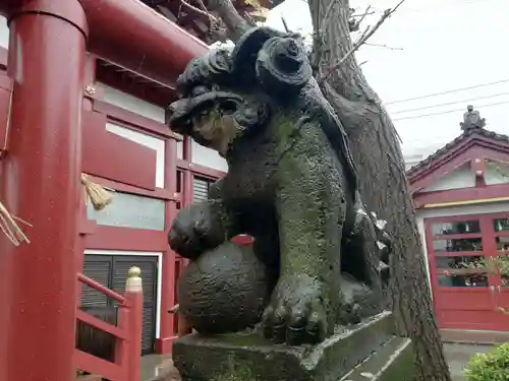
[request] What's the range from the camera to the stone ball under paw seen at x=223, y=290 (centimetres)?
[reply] 167.6 centimetres.
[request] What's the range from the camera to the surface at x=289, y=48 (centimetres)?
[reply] 168.6 centimetres.
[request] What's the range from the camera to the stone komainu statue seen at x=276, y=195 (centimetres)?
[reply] 175.1 centimetres.
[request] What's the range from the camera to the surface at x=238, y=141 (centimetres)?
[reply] 179.5 centimetres.
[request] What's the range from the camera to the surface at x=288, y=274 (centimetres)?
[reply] 167.4 centimetres.
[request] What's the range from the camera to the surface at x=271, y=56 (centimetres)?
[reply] 168.0 centimetres.
